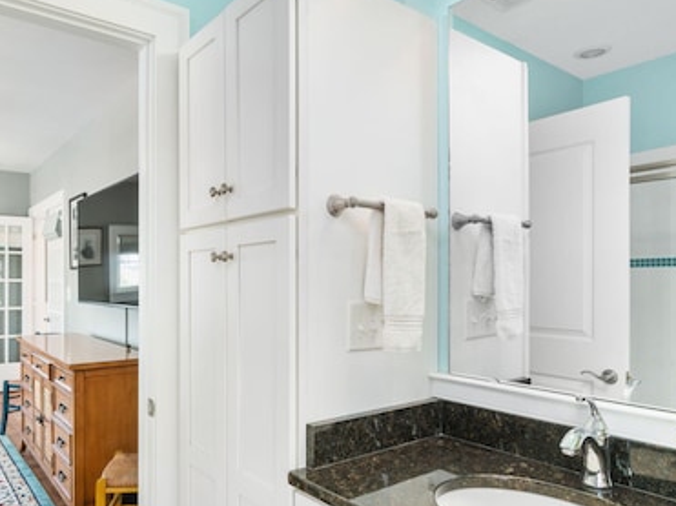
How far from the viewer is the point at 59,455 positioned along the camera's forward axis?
2.84 metres

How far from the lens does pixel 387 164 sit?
1.44 meters

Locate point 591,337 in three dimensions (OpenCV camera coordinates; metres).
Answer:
(0.60, 0.21, 1.34)

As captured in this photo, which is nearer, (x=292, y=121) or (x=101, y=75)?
(x=292, y=121)

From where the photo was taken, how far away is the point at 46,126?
14.4 feet

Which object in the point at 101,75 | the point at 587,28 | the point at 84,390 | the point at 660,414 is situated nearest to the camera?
the point at 660,414

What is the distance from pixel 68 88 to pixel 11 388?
257cm

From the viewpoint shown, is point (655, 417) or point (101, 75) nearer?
point (655, 417)

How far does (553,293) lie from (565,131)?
407 mm

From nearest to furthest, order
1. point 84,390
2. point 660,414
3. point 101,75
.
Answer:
point 660,414 < point 84,390 < point 101,75

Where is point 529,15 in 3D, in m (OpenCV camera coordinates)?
(0.49, -0.62, 1.47)

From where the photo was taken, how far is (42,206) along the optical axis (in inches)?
215

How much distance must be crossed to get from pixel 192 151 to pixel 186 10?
0.55 m

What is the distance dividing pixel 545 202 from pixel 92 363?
231 cm

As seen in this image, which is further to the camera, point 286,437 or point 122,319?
point 122,319

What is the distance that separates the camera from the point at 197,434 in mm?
1550

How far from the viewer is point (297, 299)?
122cm

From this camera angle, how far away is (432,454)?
1357 millimetres

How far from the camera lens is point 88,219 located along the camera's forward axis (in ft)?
13.0

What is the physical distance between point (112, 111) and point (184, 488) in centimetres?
314

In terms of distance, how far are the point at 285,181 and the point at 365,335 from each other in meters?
0.45

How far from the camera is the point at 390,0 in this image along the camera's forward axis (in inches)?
58.1

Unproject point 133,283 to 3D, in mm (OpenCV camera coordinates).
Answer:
(-1314, 195, 3232)
